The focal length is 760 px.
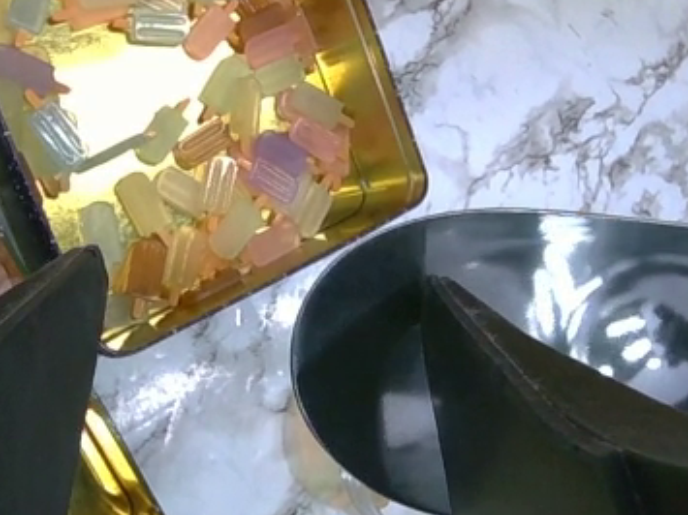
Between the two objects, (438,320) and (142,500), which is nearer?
(438,320)

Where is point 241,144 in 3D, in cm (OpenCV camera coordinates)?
(-4.8, -5.3, 34.7)

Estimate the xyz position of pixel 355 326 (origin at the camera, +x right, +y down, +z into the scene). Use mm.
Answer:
(2, 13, 147)

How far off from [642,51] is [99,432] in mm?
458

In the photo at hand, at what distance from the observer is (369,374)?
0.149 metres

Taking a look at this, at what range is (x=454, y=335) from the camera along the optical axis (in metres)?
0.120

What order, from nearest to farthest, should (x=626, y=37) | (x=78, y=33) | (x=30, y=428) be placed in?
1. (x=30, y=428)
2. (x=78, y=33)
3. (x=626, y=37)

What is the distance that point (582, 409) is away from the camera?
8.4 cm

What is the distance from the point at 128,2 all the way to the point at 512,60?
9.86 inches

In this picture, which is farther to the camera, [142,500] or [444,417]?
[142,500]

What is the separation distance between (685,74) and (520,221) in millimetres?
496

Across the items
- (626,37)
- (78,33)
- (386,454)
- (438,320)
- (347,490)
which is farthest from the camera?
(626,37)

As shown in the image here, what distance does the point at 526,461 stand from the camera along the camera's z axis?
85mm

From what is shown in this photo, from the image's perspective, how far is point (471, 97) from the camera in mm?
449

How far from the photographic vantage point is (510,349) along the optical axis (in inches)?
4.08

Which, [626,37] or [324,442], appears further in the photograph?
[626,37]

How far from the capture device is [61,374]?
12.3cm

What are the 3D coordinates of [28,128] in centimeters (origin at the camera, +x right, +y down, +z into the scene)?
(-12.4, -5.0, 28.6)

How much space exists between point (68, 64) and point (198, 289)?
11.1 cm

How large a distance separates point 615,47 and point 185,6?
328mm

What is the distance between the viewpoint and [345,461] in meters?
0.150

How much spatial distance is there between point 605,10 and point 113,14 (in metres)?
0.358

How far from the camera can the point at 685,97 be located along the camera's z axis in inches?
22.68
